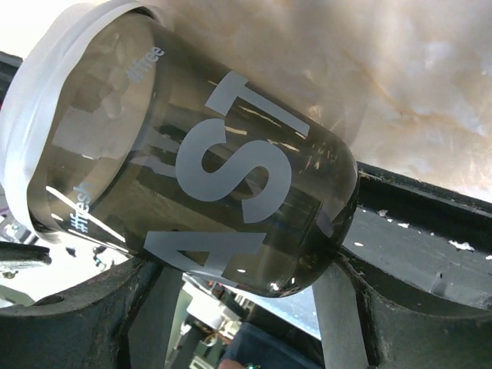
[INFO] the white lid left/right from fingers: 5 cm to the left.
